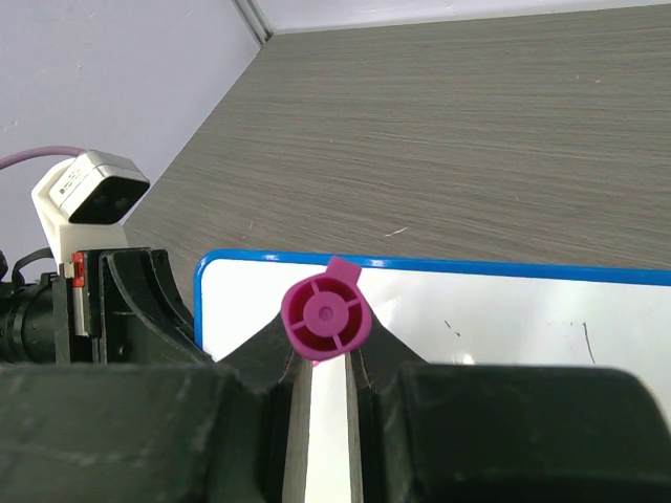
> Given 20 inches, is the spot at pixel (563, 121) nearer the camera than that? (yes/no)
Yes.
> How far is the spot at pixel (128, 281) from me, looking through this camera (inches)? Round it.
9 inches.
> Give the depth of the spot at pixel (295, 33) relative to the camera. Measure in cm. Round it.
70 centimetres.
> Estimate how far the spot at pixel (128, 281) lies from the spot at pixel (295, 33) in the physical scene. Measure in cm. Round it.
60 centimetres.
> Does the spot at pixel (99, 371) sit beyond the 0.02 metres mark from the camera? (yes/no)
Yes.
